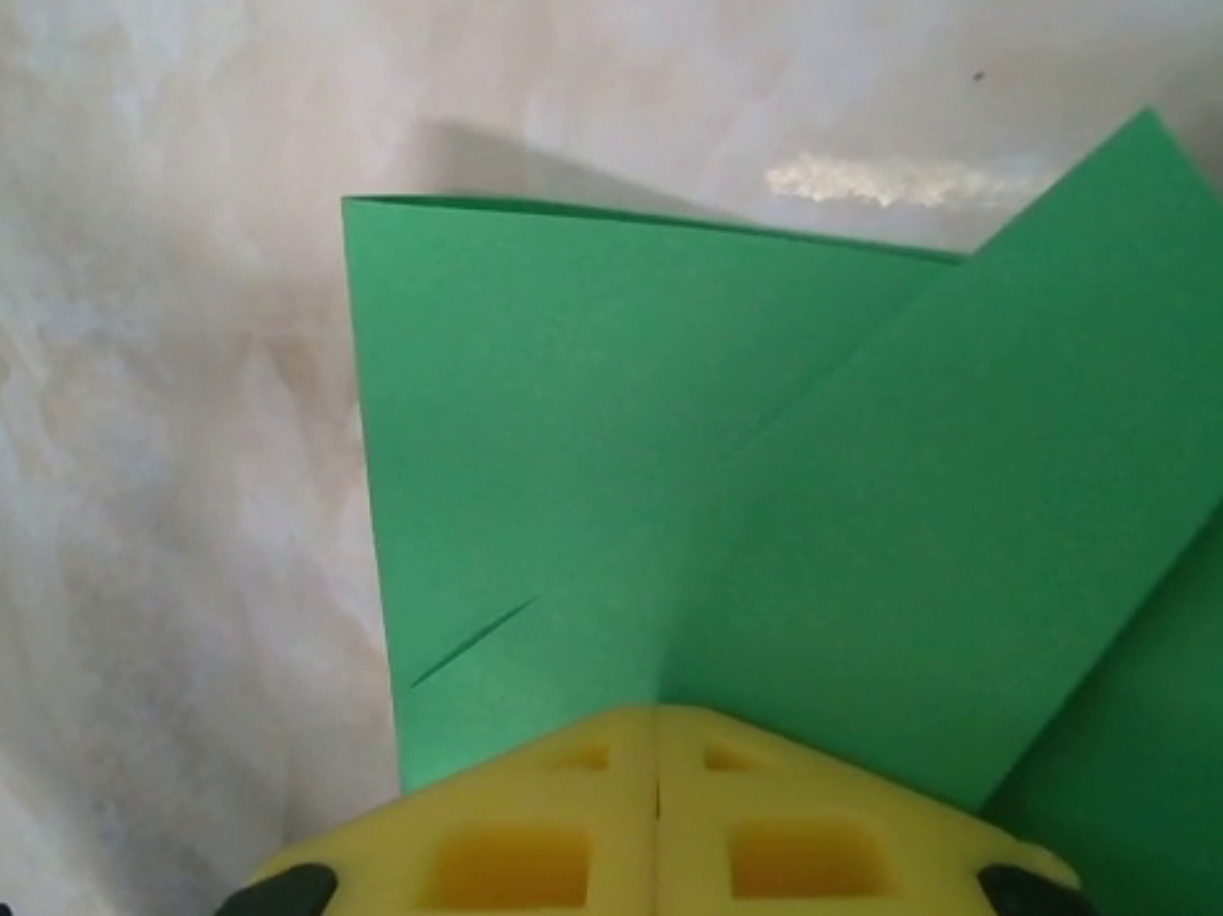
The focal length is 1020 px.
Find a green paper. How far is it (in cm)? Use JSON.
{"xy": [598, 392], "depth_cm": 8.5}
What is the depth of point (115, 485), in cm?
15.7
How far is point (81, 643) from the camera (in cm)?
17.7
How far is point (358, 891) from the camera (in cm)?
6.0
